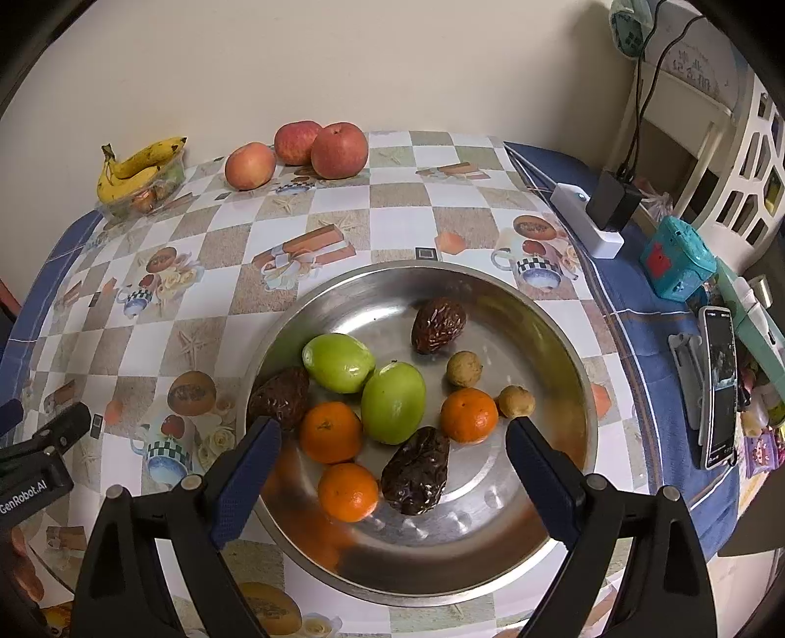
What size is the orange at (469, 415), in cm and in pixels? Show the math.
Actual size: about 3.4 cm
Edges: (469, 387), (469, 442)
Apparent size = 442 - 387 = 55 px
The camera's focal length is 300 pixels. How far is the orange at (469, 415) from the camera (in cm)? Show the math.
Depth = focal length * actual size / apparent size = 300 * 3.4 / 55 = 18.5 cm
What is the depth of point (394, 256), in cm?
27.2
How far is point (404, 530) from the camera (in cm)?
16.2
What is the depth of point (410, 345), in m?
0.229
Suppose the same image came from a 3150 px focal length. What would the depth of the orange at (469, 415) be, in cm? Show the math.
Depth = focal length * actual size / apparent size = 3150 * 3.4 / 55 = 194.7 cm
